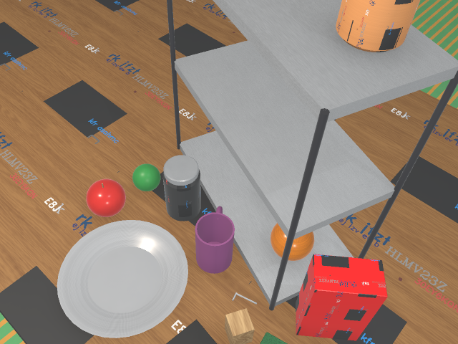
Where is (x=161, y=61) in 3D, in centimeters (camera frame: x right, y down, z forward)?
(-18.2, -29.5, 121.8)

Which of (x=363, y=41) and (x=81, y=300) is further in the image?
(x=81, y=300)

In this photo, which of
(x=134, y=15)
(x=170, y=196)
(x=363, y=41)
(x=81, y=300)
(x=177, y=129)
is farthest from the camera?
(x=134, y=15)

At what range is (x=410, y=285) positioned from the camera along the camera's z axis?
826mm

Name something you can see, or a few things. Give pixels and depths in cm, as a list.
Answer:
- box [339, 297]: 63.8 cm
- jar [182, 188]: 81.0 cm

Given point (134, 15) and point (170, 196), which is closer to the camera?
point (170, 196)

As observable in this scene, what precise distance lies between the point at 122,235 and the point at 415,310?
0.547m

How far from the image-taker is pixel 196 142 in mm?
1011

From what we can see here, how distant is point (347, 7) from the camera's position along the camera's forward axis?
0.481 m

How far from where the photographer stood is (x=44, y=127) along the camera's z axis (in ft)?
3.431

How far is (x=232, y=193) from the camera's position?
92.4cm

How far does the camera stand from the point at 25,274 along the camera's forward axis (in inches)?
31.92

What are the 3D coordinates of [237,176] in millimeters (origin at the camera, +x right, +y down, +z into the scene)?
(19, 10, 952)

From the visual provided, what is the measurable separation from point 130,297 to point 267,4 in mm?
528

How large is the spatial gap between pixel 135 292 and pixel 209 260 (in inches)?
5.53

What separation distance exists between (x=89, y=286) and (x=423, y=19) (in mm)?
2830

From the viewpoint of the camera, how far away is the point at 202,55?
2.788ft

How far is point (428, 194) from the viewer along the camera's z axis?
963mm
